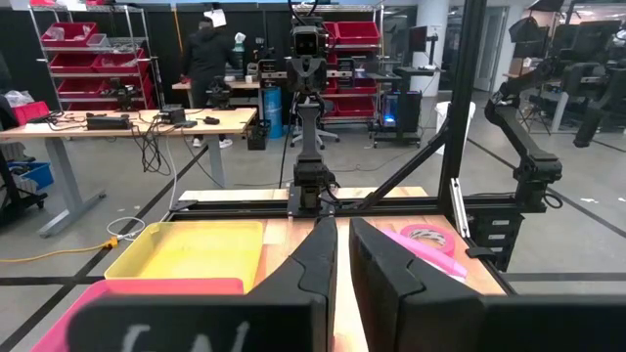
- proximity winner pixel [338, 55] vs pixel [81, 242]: pixel [81, 242]
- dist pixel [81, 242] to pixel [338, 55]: 10 ft
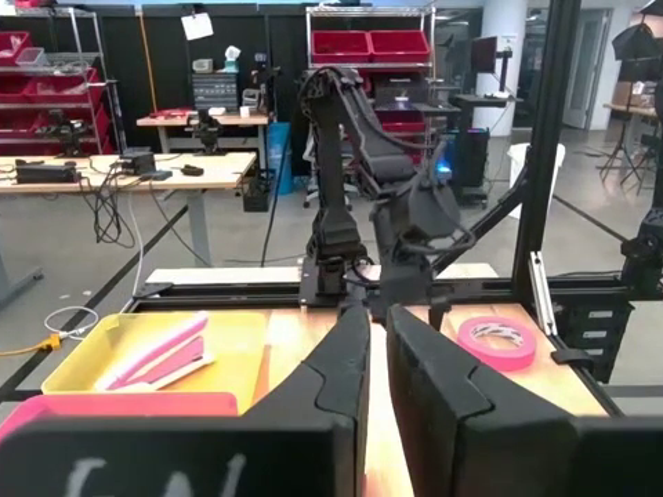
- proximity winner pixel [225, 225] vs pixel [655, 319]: pixel [655, 319]
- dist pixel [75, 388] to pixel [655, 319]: 9 ft
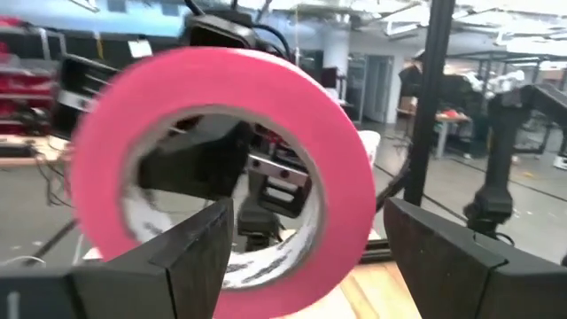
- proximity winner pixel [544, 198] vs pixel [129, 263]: pixel [129, 263]
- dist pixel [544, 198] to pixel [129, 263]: 15 ft
